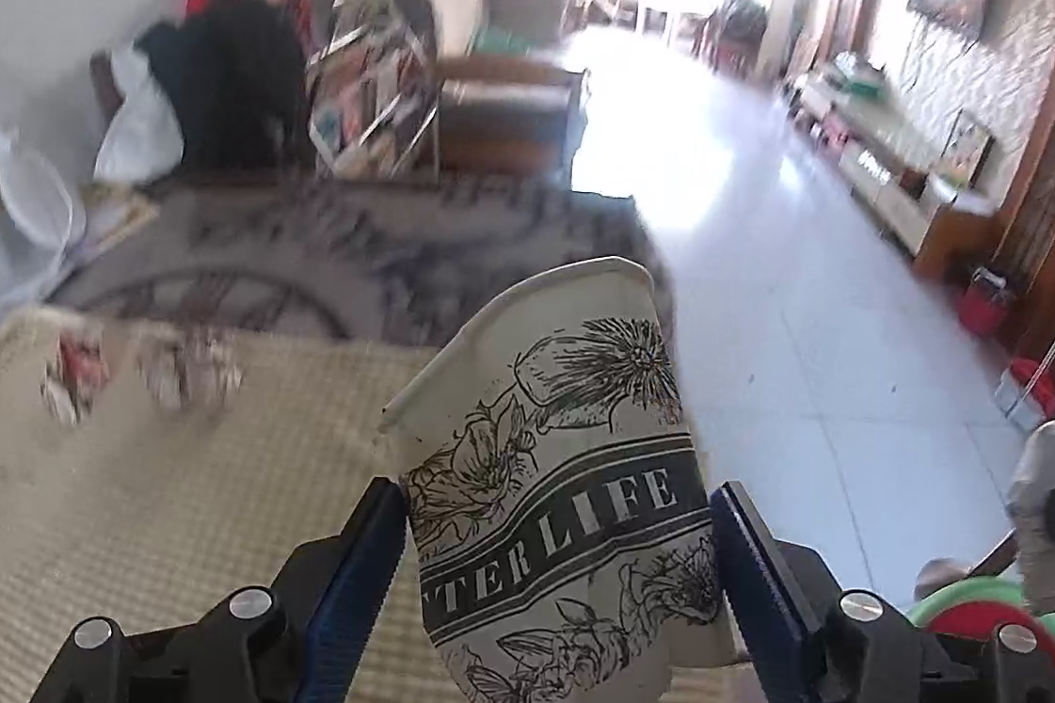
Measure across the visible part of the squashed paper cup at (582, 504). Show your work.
Physical span ≈ 5.4 cm
Edges: (414, 549), (700, 473)
Apparent span = √((700 - 414)² + (549 - 473)²) = 296 px
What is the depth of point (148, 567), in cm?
29.6
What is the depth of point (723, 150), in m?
2.990
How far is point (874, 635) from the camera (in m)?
0.064
